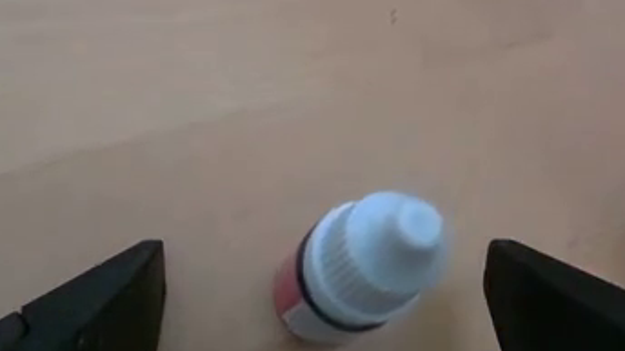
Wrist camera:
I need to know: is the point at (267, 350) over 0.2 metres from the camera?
No
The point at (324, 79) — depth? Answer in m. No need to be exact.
0.13 metres from the camera.
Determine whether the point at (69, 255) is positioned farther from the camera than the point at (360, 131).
No
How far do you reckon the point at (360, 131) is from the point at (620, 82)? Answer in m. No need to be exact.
Around 0.07 metres.
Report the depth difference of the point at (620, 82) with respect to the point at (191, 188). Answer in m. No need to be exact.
Around 0.04 metres deeper.
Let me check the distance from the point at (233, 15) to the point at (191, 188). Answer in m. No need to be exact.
0.04 metres or so.
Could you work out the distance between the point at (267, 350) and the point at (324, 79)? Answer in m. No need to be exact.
Best guess: 0.06 metres.
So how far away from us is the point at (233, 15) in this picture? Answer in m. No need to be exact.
Depth: 0.13 metres.
